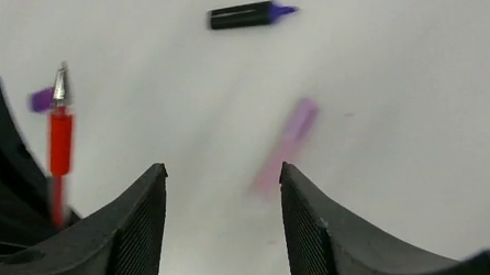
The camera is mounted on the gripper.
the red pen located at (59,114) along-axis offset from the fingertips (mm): 37
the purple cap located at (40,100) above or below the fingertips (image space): above
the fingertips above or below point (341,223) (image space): above
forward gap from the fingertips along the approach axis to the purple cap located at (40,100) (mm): 265
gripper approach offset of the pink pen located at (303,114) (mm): 182
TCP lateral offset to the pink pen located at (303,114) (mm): 75 right
